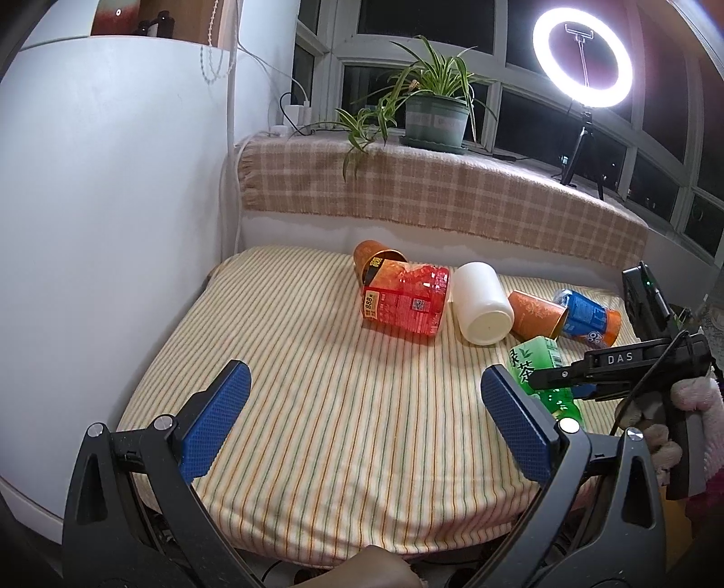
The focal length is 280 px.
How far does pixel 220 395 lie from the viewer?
81mm

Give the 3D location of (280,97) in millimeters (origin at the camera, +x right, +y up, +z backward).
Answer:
(-205, 472, -555)

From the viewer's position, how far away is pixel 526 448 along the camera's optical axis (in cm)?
6.5

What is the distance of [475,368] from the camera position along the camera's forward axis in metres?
0.295

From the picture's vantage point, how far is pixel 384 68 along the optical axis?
2.967 ft

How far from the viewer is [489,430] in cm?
22.7

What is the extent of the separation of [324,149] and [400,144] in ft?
0.550

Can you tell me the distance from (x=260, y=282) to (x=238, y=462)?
274mm

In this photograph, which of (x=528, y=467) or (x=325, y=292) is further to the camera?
(x=325, y=292)

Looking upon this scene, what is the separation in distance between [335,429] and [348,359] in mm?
85

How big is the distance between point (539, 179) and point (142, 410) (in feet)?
2.211

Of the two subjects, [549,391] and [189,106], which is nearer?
[549,391]

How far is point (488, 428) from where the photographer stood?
0.228 metres

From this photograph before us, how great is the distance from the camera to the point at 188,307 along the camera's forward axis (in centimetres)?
40.1

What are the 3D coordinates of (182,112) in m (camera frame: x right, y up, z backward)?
(-0.261, 0.252, -0.281)

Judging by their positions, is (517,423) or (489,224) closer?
(517,423)

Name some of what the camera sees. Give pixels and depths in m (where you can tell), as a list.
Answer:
- red cup [404,301]: 0.300 m
- cushion [340,407]: 0.246 m
- white cabinet [99,226]
- ring light [581,65]
- potted plant [434,113]: 0.448 m
- plaid-covered ledge [430,193]: 0.446 m

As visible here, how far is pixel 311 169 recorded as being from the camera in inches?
17.48
